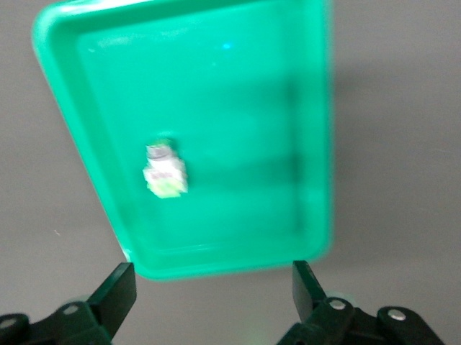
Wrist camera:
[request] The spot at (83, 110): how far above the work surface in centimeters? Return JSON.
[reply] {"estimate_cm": 1.6}
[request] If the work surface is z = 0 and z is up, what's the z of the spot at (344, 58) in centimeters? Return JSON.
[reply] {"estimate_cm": 0.0}
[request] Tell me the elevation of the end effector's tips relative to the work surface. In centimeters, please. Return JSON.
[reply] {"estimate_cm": 18.8}
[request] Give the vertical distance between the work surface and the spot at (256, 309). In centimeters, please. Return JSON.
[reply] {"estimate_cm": 0.0}
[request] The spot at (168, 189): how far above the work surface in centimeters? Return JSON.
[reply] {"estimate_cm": 2.7}
